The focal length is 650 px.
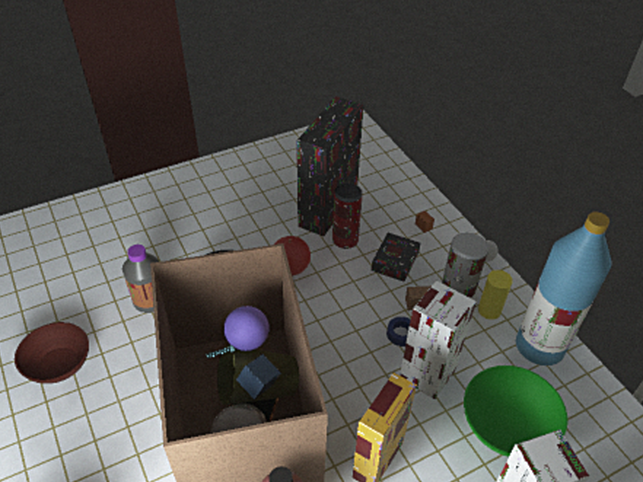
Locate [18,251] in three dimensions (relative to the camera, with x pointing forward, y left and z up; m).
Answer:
(1.280, 0.591, -0.020)

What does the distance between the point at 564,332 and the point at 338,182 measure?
509 mm

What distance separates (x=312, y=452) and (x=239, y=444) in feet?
0.37

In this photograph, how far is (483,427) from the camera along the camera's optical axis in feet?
3.36

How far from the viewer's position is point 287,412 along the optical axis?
1039mm

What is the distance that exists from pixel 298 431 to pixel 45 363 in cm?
51.9

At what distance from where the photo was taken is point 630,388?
205.3 cm

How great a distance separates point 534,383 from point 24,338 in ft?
2.78

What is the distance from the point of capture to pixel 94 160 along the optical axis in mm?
2794

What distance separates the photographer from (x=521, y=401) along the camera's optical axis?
105.4cm

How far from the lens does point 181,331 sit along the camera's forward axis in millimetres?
1092

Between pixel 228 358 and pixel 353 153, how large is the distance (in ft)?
1.66

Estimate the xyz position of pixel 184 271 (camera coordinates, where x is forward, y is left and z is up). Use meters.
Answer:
(0.991, 0.208, -0.047)

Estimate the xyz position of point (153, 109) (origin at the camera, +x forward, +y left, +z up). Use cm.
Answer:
(235.9, 60.0, 46.9)

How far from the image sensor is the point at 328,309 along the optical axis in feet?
3.91

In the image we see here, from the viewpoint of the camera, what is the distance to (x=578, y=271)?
3.100 feet

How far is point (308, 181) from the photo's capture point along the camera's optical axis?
123.5cm

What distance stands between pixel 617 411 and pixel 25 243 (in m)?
1.13
